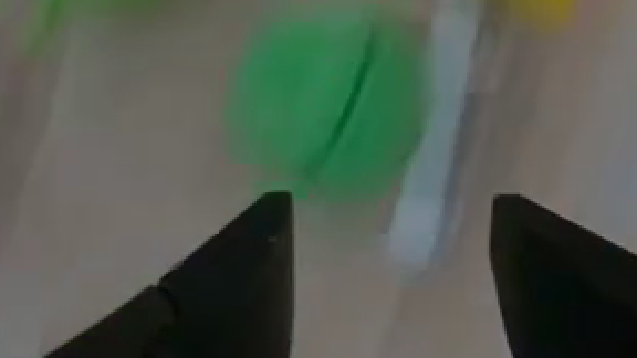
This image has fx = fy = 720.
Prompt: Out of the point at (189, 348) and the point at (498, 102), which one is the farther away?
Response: the point at (498, 102)

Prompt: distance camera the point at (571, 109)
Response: 19.6 centimeters

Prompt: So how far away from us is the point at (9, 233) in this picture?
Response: 21.0 centimeters

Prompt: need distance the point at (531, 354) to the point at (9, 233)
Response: 16.4 centimeters

